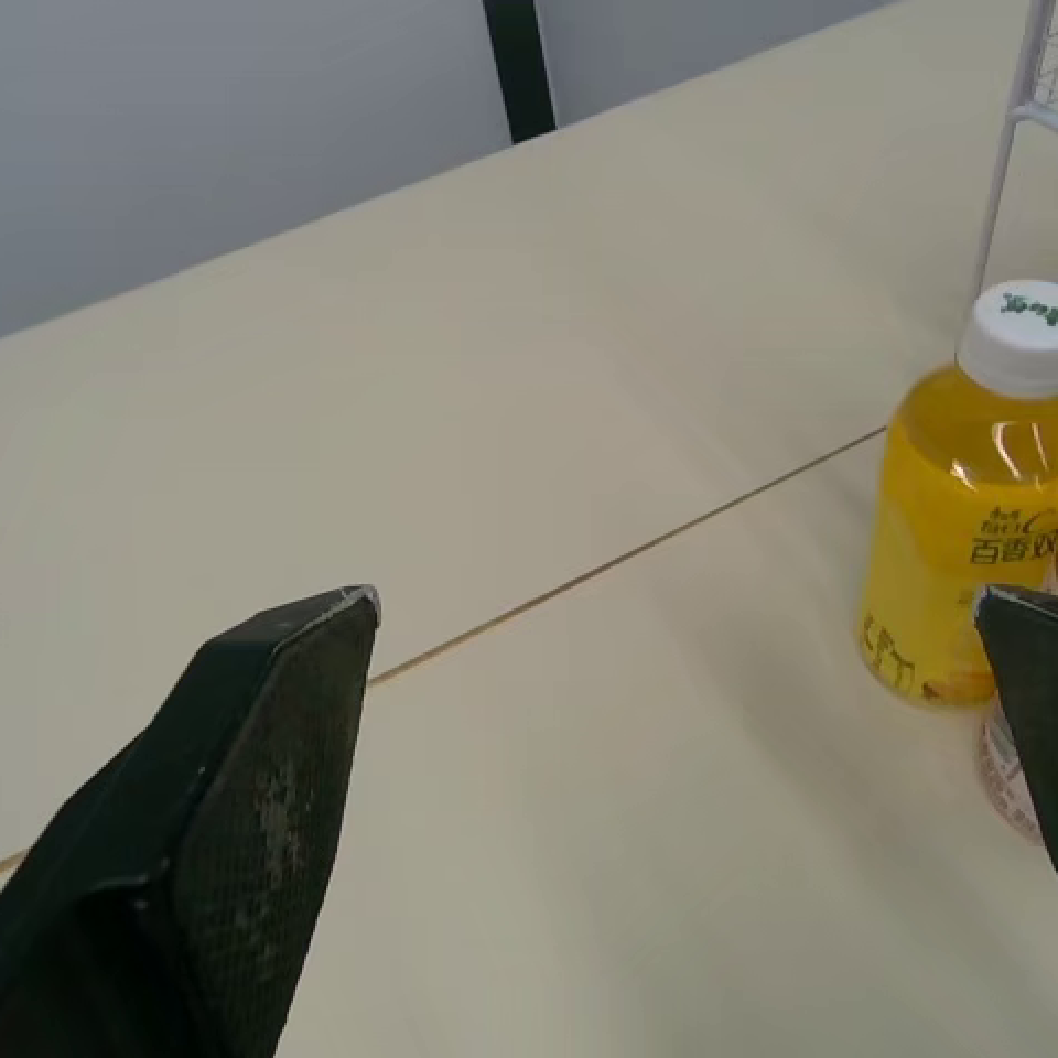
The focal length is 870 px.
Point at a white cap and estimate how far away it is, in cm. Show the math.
Location: (1030, 331)
Edge pixels: (1010, 394), (1047, 283)
Span in pixels = sqrt((1047 - 1010)**2 + (394 - 283)**2) = 117 px
Real span ~ 3.0 cm
Depth = focal length * real span / span in pixels = 870 * 3.0 / 117 = 22.3 cm
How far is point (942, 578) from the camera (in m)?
0.255
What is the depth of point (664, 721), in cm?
32.6
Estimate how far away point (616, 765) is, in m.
0.318
